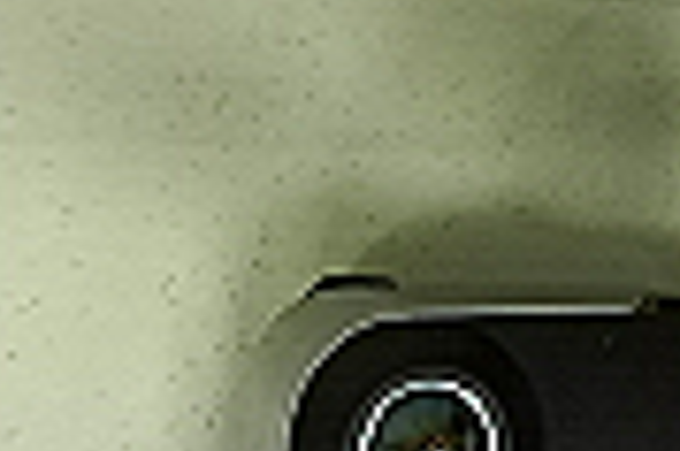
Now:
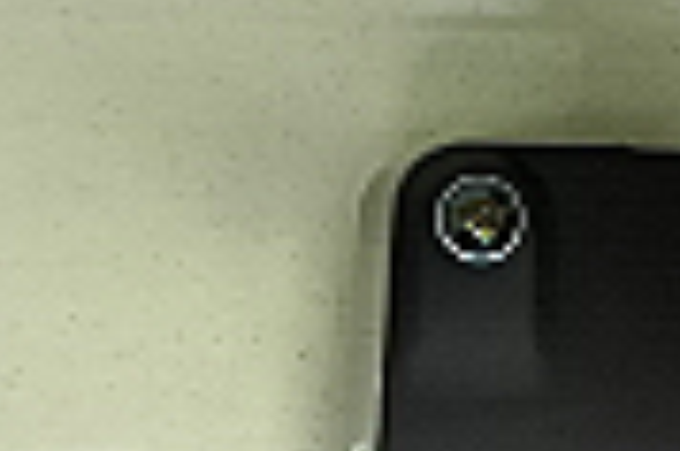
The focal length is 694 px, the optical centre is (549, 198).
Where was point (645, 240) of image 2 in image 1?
out of view
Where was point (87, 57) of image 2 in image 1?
out of view
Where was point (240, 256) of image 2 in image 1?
[80, 396]
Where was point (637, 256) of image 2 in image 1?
out of view
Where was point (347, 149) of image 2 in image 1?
[243, 246]
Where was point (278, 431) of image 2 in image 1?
out of view
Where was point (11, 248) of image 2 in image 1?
out of view
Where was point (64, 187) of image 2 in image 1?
out of view
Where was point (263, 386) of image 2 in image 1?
out of view
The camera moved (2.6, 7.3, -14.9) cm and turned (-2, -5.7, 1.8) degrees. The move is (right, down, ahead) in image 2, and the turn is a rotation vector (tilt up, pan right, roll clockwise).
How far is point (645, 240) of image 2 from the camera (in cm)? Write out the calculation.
Same point in image 1: out of view, so can't triangulate
Estimated depth ≈ 44.2 cm
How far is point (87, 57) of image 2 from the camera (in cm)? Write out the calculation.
Same point in image 1: out of view, so can't triangulate
Estimated depth ≈ 66.7 cm
